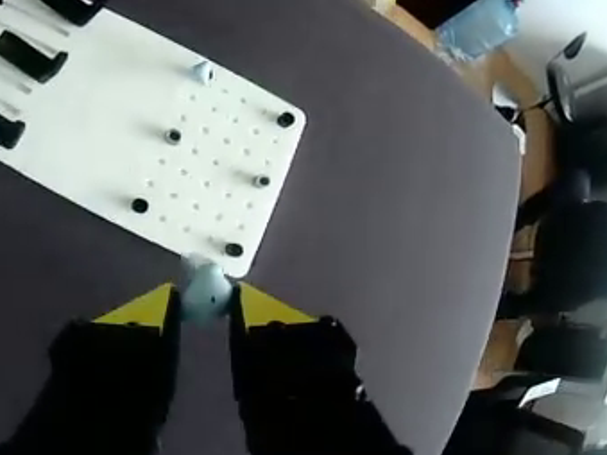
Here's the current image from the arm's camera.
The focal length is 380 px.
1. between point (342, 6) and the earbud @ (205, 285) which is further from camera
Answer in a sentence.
Between point (342, 6) and the earbud @ (205, 285), the one lying at greater depth is point (342, 6).
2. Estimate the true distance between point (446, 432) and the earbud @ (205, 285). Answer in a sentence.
The distance from point (446, 432) to the earbud @ (205, 285) is 0.491 m.
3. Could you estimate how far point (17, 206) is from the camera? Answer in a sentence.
Point (17, 206) has a depth from the camera of 0.224 m.
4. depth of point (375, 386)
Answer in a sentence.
From the look of it, point (375, 386) is 0.377 m from the camera.
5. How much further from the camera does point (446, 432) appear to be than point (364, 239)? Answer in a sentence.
The additional distance from the camera to point (446, 432), beyond point (364, 239), is 0.071 m.
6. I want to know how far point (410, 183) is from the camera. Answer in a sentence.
From the viewpoint of this photo, point (410, 183) is 0.404 m away.
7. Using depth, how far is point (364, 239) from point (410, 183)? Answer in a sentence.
The direct distance between point (364, 239) and point (410, 183) works out to 0.088 m.
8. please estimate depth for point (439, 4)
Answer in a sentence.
Point (439, 4) lies at roughly 1.420 m from the camera.
